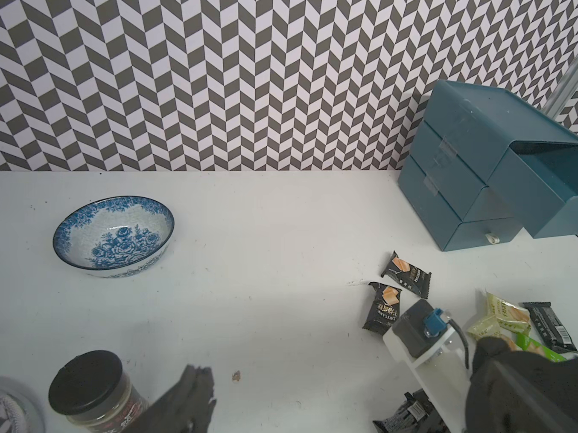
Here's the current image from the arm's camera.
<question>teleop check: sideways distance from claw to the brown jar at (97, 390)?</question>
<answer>0.18m left</answer>
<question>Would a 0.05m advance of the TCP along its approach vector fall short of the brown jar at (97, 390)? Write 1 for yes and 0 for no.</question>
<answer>1</answer>
